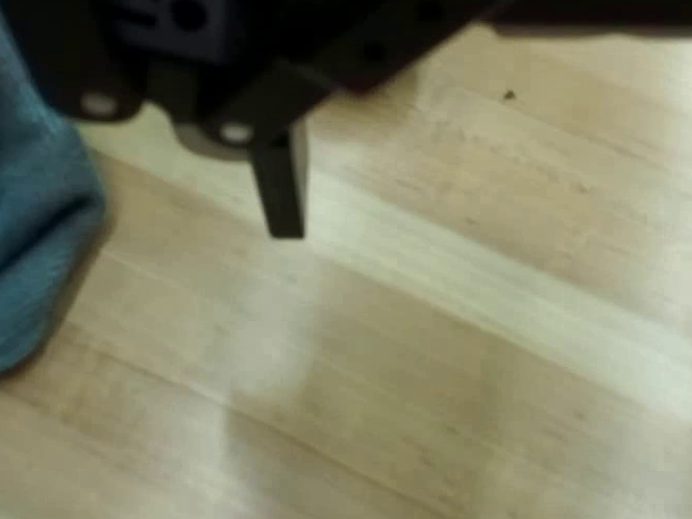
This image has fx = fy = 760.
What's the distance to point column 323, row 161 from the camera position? About 218 mm
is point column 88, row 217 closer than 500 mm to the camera Yes
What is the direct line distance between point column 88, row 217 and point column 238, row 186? About 41 mm
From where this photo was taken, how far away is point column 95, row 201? About 206 mm
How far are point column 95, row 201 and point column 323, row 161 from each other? About 63 mm
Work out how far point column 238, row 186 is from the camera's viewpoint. About 215 mm
